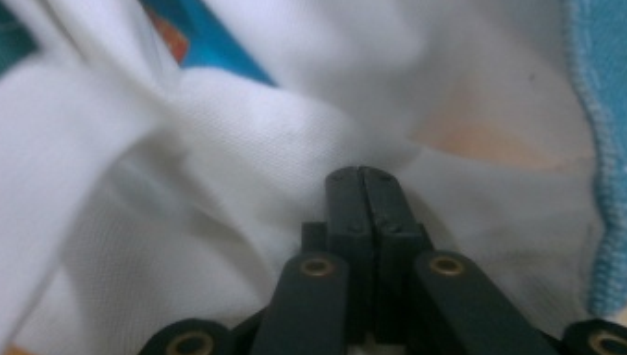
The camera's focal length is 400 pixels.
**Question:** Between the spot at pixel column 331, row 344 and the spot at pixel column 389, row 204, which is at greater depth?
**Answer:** The spot at pixel column 389, row 204

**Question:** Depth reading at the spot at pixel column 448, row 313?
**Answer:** About 5.9 centimetres

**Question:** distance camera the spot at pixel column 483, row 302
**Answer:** About 6.1 centimetres

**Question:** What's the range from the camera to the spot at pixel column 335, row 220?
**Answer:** About 8.2 centimetres

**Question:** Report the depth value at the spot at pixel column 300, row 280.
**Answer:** About 6.6 centimetres

